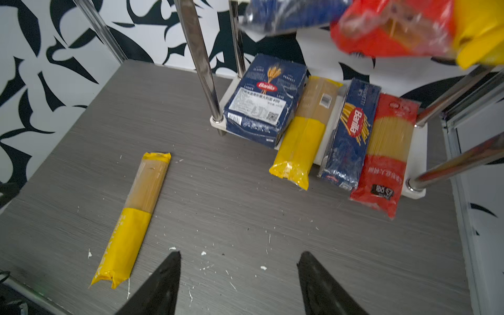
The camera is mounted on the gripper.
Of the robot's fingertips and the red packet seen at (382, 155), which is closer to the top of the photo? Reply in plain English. The red packet seen at (382, 155) is closer to the top edge than the robot's fingertips.
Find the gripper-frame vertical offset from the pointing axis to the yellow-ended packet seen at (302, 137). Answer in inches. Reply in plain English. You'd move 1.9 inches down.
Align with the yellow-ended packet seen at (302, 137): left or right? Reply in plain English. Right, I think.
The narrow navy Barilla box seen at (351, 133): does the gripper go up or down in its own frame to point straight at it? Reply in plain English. Shift down.
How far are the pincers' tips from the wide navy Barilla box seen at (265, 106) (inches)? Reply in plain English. Distance is 13.7 inches.
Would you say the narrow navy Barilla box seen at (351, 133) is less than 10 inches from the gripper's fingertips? no
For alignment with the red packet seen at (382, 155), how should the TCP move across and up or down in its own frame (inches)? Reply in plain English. It's 11.3 inches right and 2.6 inches down.
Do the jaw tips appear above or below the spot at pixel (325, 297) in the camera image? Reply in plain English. In the camera image, the jaw tips are above the spot at pixel (325, 297).
